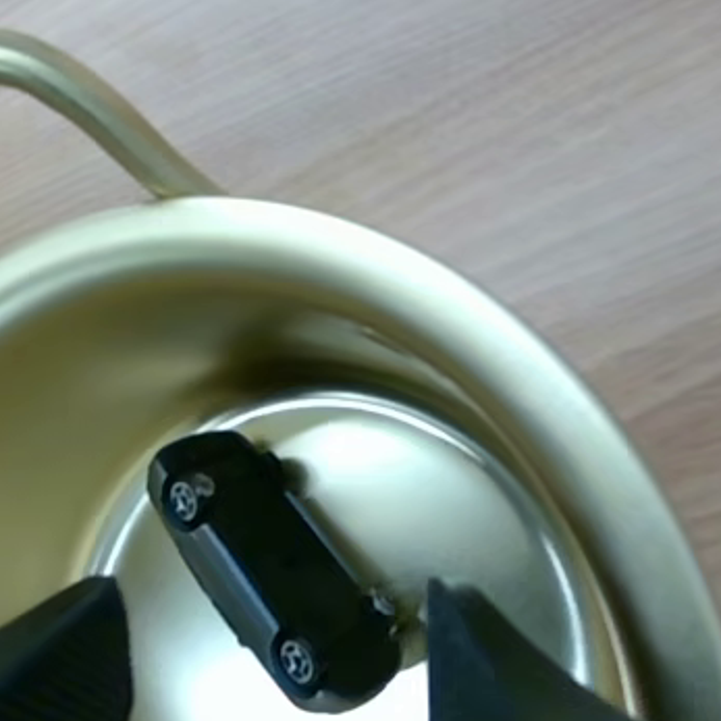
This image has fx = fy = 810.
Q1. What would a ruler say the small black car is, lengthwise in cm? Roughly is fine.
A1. 6 cm

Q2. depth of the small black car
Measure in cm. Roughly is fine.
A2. 15 cm

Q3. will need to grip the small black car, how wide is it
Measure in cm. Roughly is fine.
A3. 3 cm

